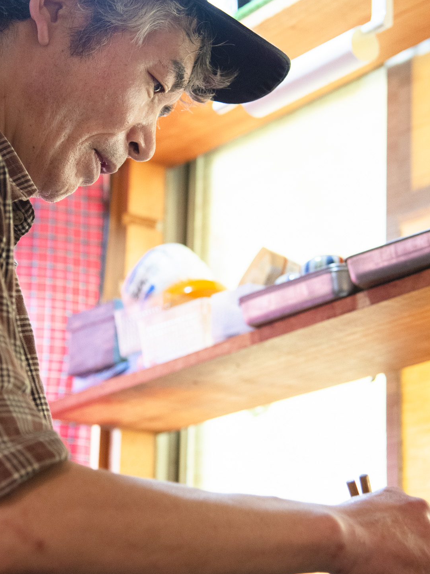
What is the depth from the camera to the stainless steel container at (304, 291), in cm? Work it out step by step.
Opposite edges: (241, 313), (349, 275)
True size across the line of sight ≈ 17.6 cm
Size in the image = √((349 - 241)² + (313 - 275)²) = 114 px
Focal length ≈ 1100 px
Distance = focal length · true size / size in the image = 1100 · 17.6 / 114 = 169.8 cm
